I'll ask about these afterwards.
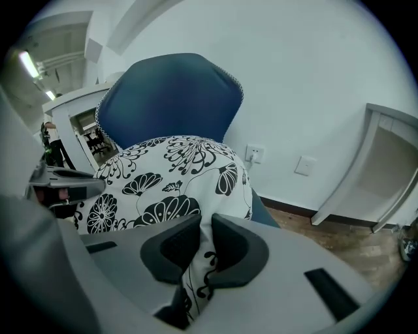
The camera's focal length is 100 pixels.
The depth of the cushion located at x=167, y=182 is 14.2 centimeters.
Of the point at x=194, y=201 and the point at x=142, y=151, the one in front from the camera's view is the point at x=194, y=201.
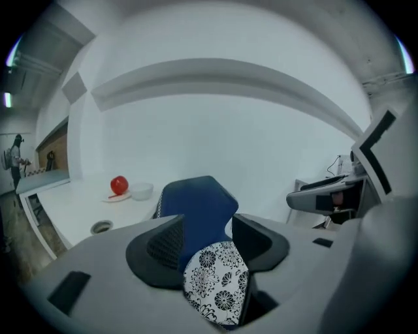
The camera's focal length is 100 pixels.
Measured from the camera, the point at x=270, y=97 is 58.1 centimeters away.
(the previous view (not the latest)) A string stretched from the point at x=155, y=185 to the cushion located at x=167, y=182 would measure 2.1 centimeters.
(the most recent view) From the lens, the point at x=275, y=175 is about 65.8 centimeters away.
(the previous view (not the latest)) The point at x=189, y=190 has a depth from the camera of 12.2 centimeters.
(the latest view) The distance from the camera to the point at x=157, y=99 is 55.0 centimeters.
